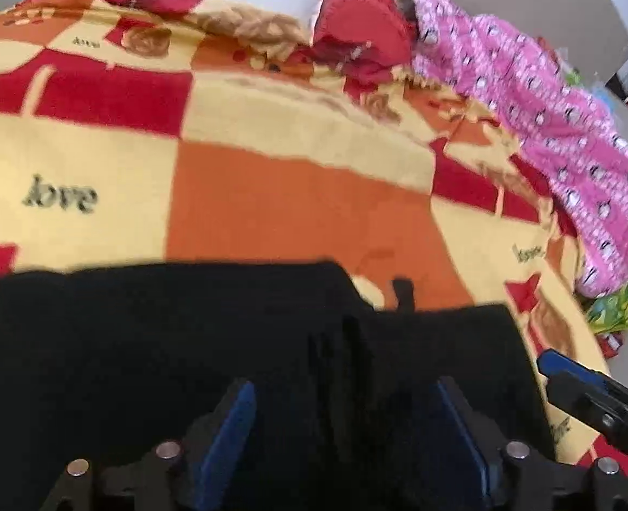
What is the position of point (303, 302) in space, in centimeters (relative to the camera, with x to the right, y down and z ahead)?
(-0.5, 2.2, 15.2)

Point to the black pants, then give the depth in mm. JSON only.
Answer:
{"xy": [154, 353], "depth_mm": 114}

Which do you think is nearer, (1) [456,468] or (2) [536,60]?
(1) [456,468]

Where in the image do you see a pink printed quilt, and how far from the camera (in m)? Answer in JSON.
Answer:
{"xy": [566, 125], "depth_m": 0.733}

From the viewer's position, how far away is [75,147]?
174mm

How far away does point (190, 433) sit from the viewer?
3.07 inches

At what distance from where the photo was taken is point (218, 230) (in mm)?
200

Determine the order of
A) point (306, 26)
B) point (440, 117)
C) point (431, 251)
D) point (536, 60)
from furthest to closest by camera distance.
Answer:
point (536, 60), point (440, 117), point (306, 26), point (431, 251)

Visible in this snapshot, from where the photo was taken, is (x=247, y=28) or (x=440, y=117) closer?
(x=247, y=28)

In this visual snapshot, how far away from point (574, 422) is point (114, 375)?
0.387 meters

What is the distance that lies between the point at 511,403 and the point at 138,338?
0.187 meters

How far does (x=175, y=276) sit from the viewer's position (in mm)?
139

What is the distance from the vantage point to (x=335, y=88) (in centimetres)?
67.4

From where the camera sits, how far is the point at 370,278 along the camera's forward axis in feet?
0.755

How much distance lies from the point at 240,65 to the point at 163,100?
47.0 centimetres

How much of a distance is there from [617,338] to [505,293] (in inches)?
63.07

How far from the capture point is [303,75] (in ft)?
2.145

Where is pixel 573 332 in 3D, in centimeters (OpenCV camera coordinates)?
(33.7, 9.1, 33.1)

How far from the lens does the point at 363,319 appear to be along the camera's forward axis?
152 millimetres
